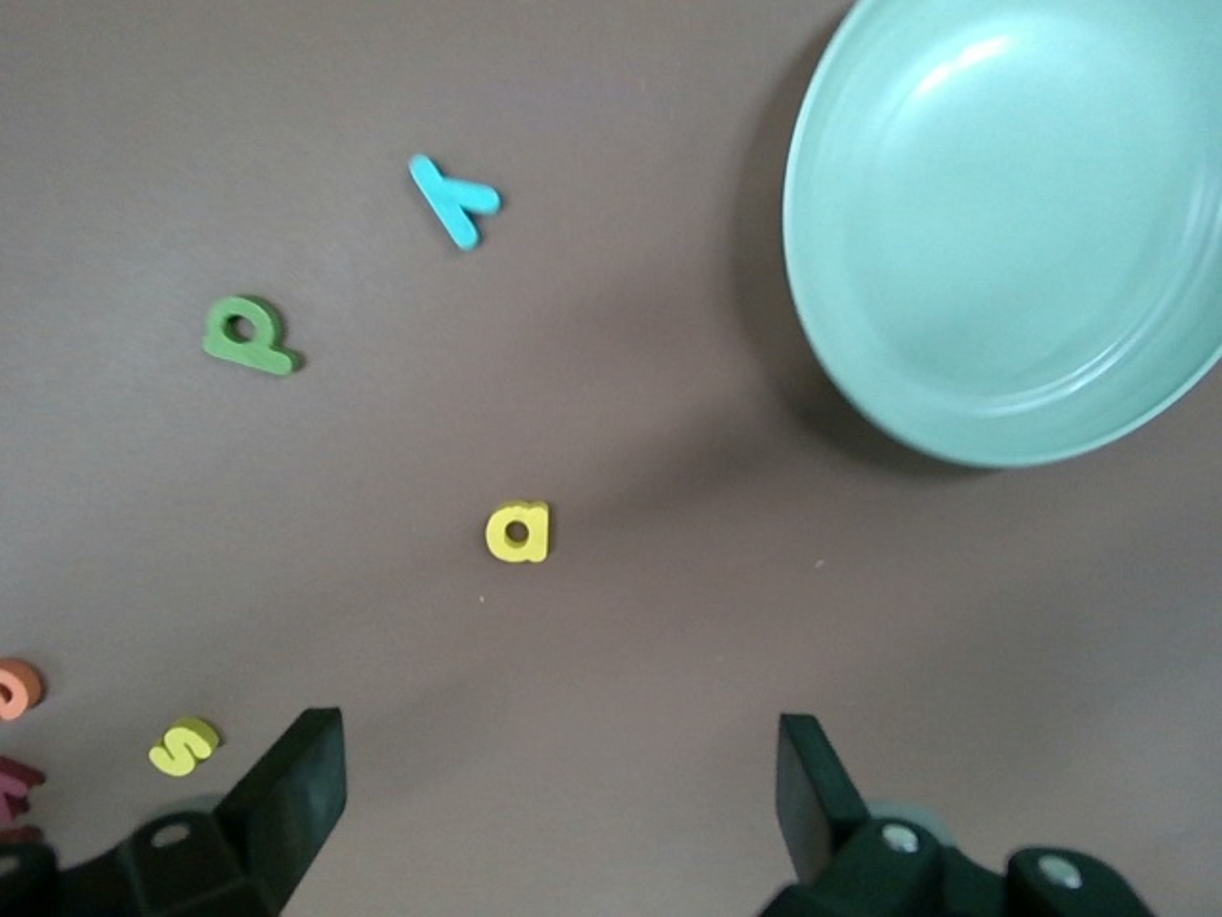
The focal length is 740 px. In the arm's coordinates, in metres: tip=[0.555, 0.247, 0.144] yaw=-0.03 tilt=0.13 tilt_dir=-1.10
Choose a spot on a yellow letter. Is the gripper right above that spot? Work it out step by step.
Yellow letter: pixel (520, 532)
Going straight down, the gripper lands at: (563, 522)
Gap right in the image ≈ -0.019 m
Gap up in the image ≈ -0.003 m
Image right, in the arm's axes = (cos(yaw), sin(yaw)) = (cos(-0.03), sin(-0.03)) = (1.000, -0.030)
Image up, in the arm's axes = (-sin(yaw), cos(yaw)) = (0.030, 1.000)
Move = gap right × image right + gap up × image up = -0.019 × (1.000, -0.030) + (-0.003) × (0.030, 1.000) = (-0.019, -0.002) m
Target = tip + move = (0.555, 0.247) + (-0.019, -0.002) = (0.536, 0.245) m
Distance to move = √((-0.019)² + (-0.002)²) = 0.019 m
Lined up (within 0.02 m)? 0.019 < 0.02, so yes
